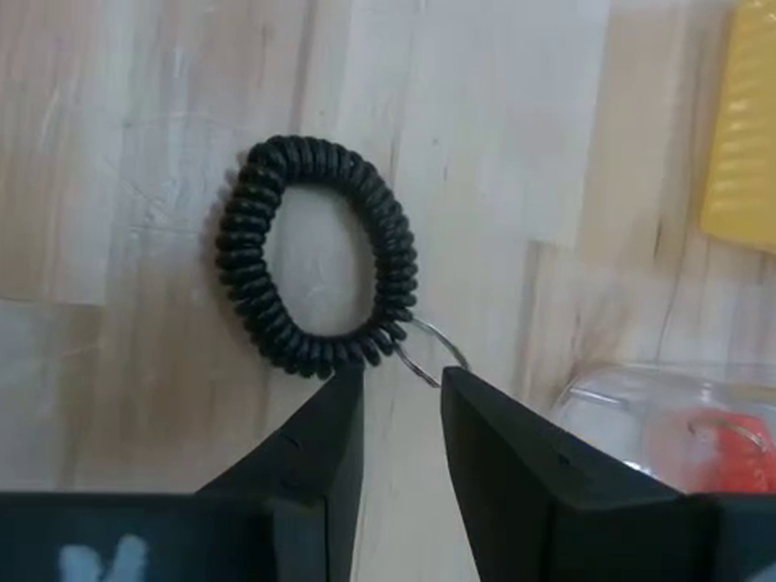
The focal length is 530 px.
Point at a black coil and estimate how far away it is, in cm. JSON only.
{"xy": [288, 160], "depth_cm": 10.7}
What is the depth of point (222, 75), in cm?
10.5
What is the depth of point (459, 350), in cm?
14.4
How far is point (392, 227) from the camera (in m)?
0.12
